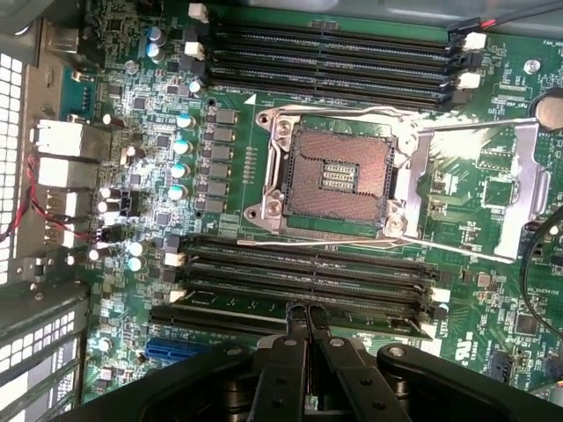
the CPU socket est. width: 0.058 metres.
